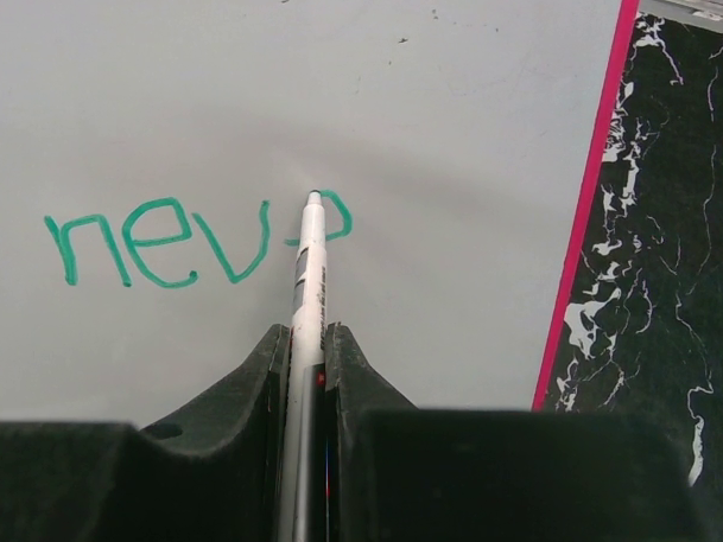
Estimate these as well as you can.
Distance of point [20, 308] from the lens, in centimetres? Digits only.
19.8
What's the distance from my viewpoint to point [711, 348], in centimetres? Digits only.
37.3
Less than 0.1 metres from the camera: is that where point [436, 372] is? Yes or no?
No
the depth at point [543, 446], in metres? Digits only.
0.033
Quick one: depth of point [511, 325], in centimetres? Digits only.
25.3
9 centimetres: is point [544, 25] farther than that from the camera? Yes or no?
Yes
